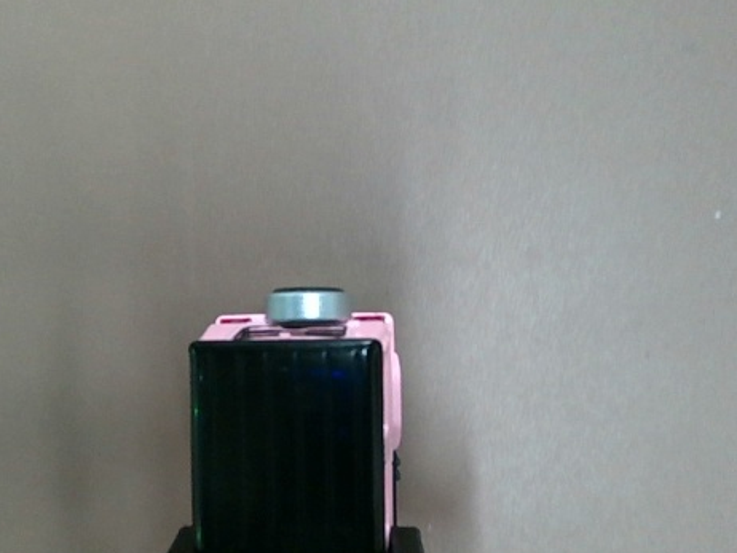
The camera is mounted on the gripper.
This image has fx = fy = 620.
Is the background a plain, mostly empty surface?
Yes, it's plain and mostly empty.
Next: the point at column 295, row 486 or the surface at column 332, row 168, which is closer to the camera?
point at column 295, row 486
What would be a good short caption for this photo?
Pink object with a glossy black panel
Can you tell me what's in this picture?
A pink object with a glossy black panel and a round silver-and-black part sits at the bottom of the view against a plain grayish-beige surface.
